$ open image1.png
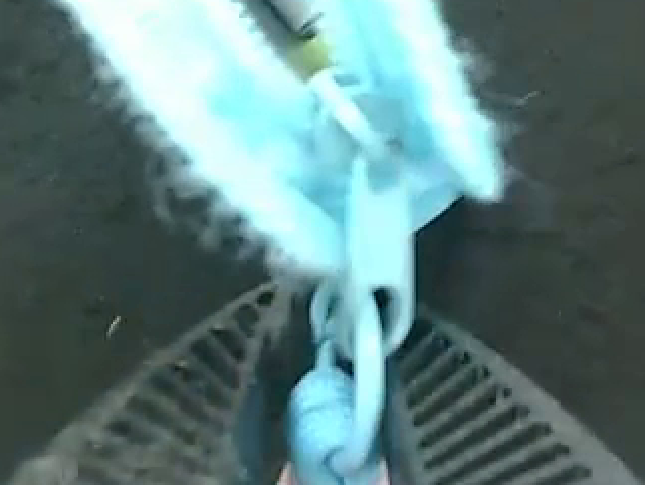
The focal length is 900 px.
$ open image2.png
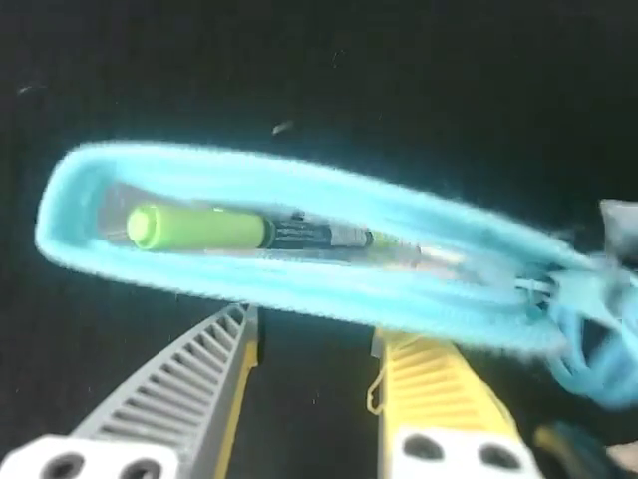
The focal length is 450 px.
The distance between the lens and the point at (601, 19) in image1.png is 28.4 centimetres.
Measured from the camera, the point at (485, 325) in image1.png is 24.4 centimetres away.
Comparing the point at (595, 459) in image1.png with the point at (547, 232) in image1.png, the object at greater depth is the point at (547, 232) in image1.png.
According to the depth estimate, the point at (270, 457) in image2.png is 27.8 centimetres from the camera.
